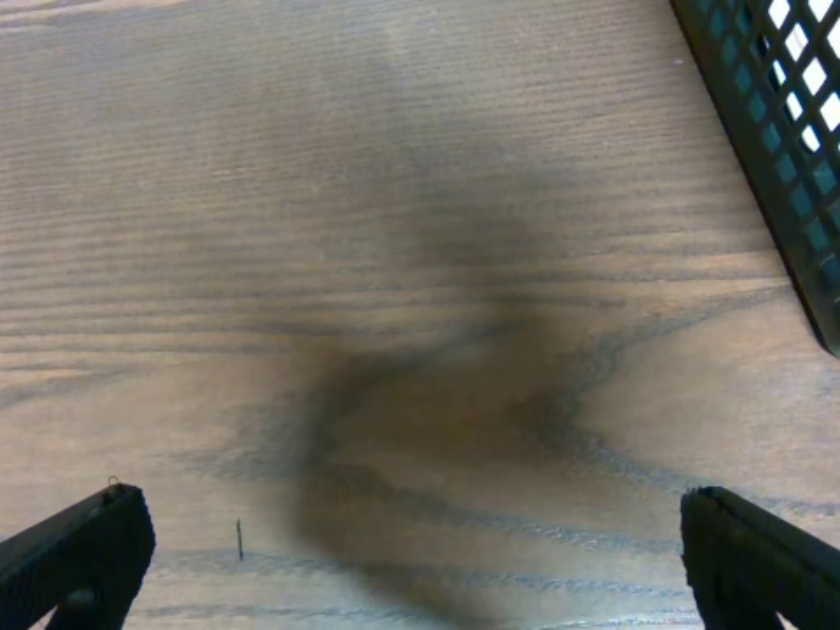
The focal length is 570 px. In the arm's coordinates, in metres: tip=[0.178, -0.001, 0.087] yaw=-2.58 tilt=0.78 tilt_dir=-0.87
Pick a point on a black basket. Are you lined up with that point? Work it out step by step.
Black basket: pixel (835, 102)
Where the gripper would land if lowered vertically: (443, 508)
Offset right in the picture: about 0.117 m
Offset up in the picture: about 0.112 m
Picture right, in the arm's axes = (cos(yaw), sin(yaw)) = (cos(-2.58), sin(-2.58)) = (-0.846, -0.533)
Picture up, in the arm's axes = (-sin(yaw), cos(yaw)) = (0.533, -0.846)
Move = offset right * picture right + offset up * picture up = 0.117 * (-0.846, -0.533) + 0.112 * (0.533, -0.846) = (-0.039, -0.157) m
New position = tip + move = (0.178, -0.001) + (-0.039, -0.157) = (0.139, -0.158) m
Length of the move = sqrt((-0.039)^2 + (-0.157)^2) = 0.162 m
Lined up (within 0.02 m)? 0.162 >= 0.02, so no
